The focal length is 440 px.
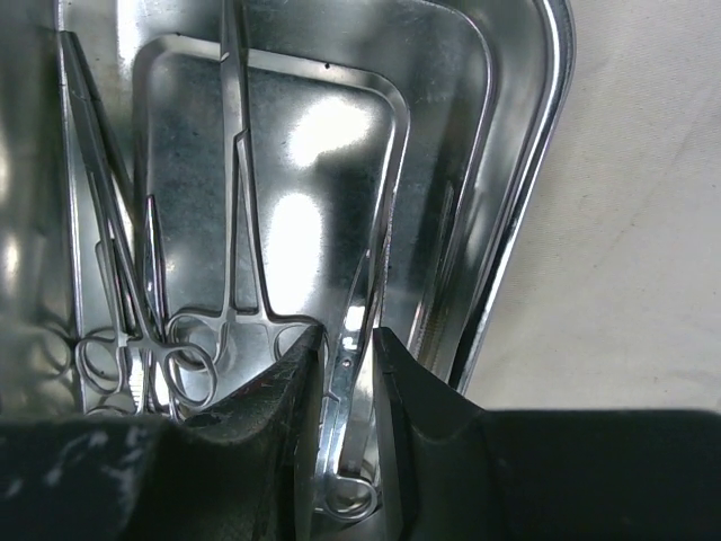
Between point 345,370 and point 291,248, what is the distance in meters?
0.06

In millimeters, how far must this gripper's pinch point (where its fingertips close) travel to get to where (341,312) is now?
26

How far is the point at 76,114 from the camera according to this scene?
15.3 cm

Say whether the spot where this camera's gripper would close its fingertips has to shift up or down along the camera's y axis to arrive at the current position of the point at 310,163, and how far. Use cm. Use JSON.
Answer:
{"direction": "up", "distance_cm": 5.9}

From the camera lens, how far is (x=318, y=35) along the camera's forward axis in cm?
13.9

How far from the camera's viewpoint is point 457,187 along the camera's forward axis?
15.3cm

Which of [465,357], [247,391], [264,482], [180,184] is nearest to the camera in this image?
[264,482]

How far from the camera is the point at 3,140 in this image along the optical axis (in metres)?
0.14

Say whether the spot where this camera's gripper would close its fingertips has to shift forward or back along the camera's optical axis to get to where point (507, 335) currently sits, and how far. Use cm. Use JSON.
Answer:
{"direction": "forward", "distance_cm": 2.4}

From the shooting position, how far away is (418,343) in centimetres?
17.7

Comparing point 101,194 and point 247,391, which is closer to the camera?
point 247,391

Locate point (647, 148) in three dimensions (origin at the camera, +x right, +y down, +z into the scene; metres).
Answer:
(0.095, -0.042, 0.144)

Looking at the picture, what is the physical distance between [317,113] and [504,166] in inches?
2.56

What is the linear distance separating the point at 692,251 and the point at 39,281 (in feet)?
0.80

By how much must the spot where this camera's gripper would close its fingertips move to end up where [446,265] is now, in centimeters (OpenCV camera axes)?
(3.5, -2.3, 1.3)

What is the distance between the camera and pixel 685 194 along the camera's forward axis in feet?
0.49

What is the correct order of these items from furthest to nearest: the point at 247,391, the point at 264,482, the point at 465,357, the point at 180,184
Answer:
the point at 180,184 > the point at 465,357 > the point at 247,391 > the point at 264,482

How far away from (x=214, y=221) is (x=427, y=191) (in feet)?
0.26

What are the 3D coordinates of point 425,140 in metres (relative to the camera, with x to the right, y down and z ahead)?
(0.022, -0.045, 0.148)

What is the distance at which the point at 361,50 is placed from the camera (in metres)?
0.14

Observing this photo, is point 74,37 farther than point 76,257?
No

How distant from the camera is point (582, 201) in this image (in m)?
0.15

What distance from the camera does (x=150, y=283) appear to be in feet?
0.57

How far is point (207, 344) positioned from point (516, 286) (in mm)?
126

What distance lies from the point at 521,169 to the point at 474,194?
4.1cm

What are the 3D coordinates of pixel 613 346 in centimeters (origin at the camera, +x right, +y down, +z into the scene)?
(10.0, 2.8, 17.2)

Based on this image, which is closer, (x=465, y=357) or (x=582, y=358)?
(x=465, y=357)
